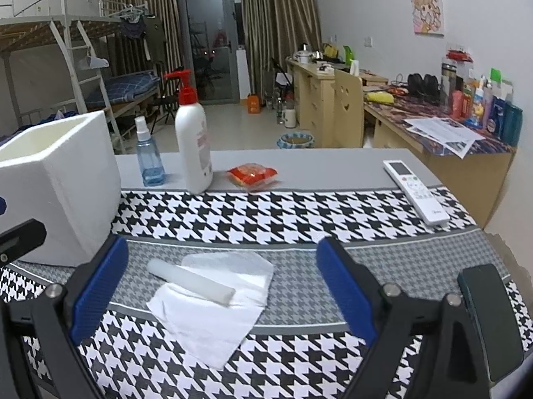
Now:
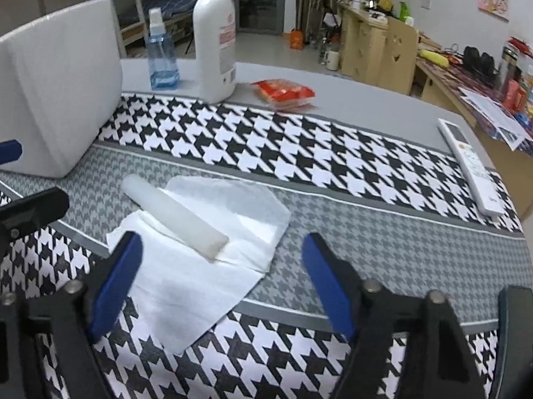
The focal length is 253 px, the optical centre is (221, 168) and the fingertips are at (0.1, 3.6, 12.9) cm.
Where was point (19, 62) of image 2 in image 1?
[54, 177]
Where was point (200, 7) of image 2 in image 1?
[180, 119]
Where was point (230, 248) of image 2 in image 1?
[237, 295]
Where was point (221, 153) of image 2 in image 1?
[214, 233]
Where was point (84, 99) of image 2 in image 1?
[99, 201]
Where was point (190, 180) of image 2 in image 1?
[198, 256]
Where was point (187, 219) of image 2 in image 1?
[202, 282]
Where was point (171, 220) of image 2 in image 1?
[191, 285]
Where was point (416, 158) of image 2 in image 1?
[366, 201]
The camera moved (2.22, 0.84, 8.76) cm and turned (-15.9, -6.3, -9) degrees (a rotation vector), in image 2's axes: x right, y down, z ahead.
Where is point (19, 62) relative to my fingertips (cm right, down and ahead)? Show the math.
In image 1: (54, 177)
Lens distortion: too large to triangulate
Depth by eye ~ 14.3 cm
Right of the camera ~ -16.6 cm
Down from the camera ~ -8.8 cm
From the fingertips = (right, down, depth) - fingertips = (-16.6, -8.8, 14.3) - (0.1, 3.6, 12.9) = (-16.7, -12.4, 1.4) cm
If I closed now, would that point be between the fingertips? no
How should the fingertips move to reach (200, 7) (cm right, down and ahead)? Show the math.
In image 1: (180, 119)
Lens distortion: too large to triangulate
Depth by eye ~ 24.4 cm
Right of the camera ~ -2.5 cm
Down from the camera ~ -18.4 cm
From the fingertips = (right, down, depth) - fingertips = (-2.5, -18.4, 24.4) - (0.1, 3.6, 12.9) = (-2.6, -22.0, 11.5) cm
If I closed now, would that point be between the fingertips? no
